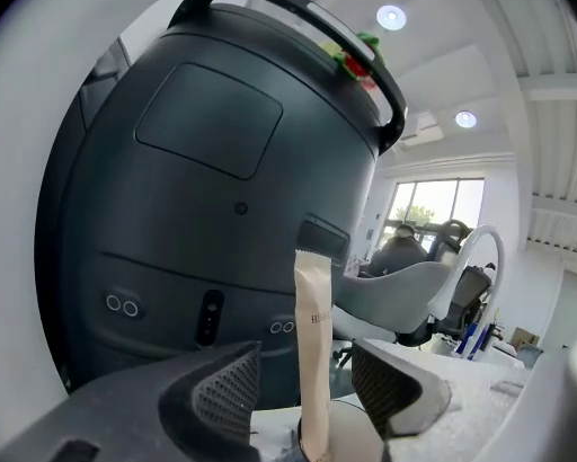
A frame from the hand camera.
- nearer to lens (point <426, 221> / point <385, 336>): point <385, 336>
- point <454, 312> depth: 1.0 meters
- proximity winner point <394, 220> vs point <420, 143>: point <420, 143>
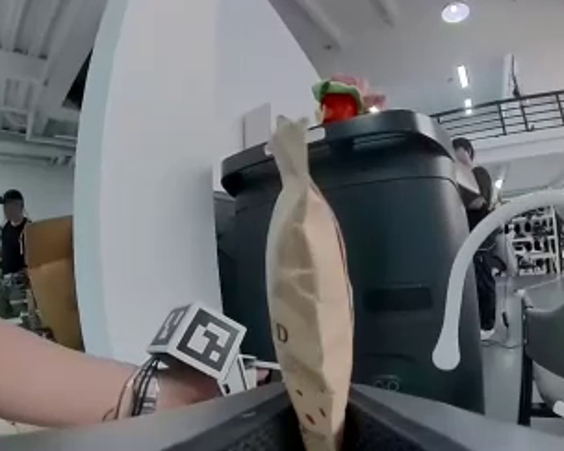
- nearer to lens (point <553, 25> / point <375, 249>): point <375, 249>
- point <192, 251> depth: 0.6 meters
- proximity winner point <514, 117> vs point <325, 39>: point <514, 117>
